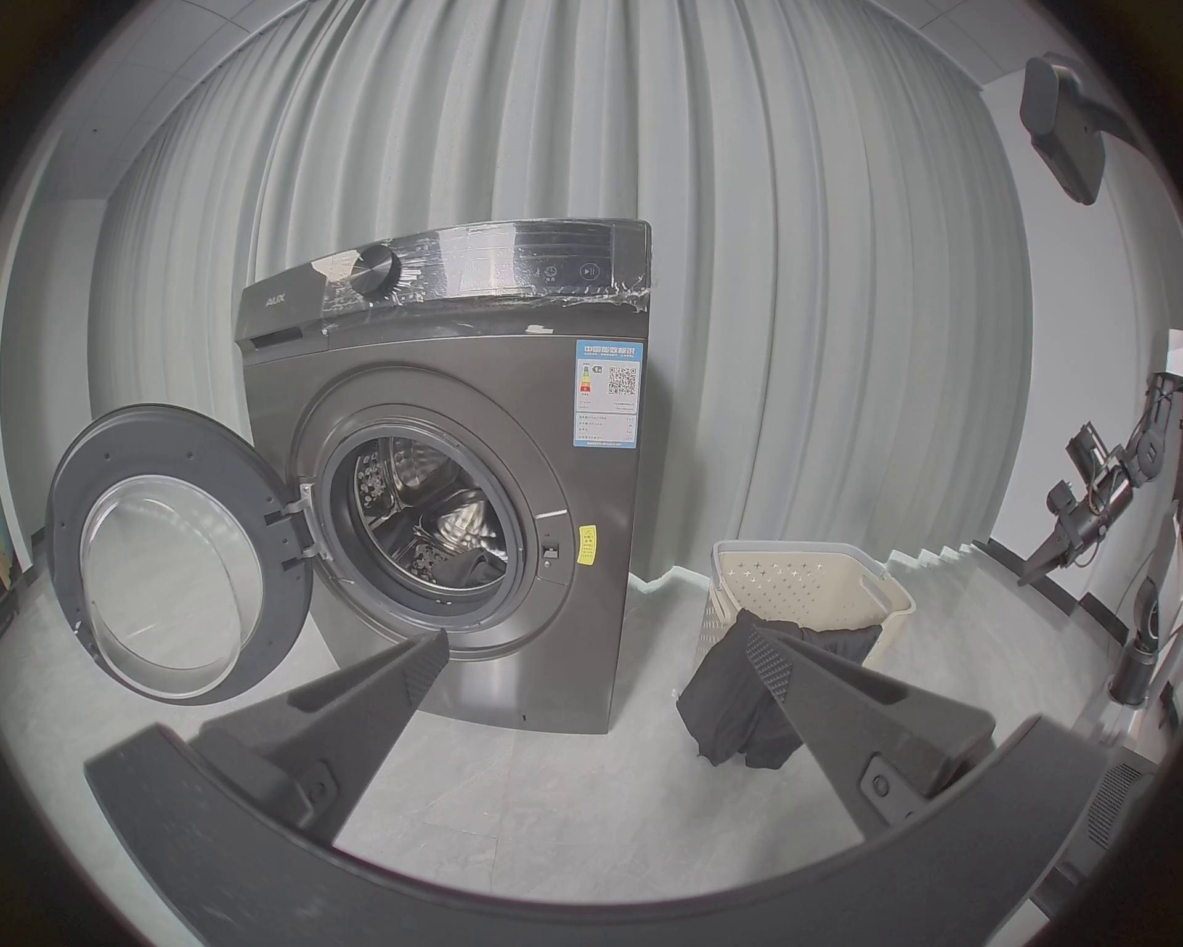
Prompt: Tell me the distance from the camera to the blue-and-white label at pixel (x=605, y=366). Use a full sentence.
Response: Measured from the camera, the blue-and-white label at pixel (x=605, y=366) is 0.312 metres away.

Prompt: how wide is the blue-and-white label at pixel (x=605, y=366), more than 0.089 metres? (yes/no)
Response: no

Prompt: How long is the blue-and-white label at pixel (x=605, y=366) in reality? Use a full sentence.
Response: In the real world, the longest dimension of the blue-and-white label at pixel (x=605, y=366) is about 0.109 metres.

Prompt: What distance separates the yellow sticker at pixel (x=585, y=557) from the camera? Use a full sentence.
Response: The distance between the lens and the yellow sticker at pixel (x=585, y=557) is 0.384 metres.

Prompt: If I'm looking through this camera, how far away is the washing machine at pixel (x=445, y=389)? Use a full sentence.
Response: The washing machine at pixel (x=445, y=389) is at a depth of 0.331 metres.

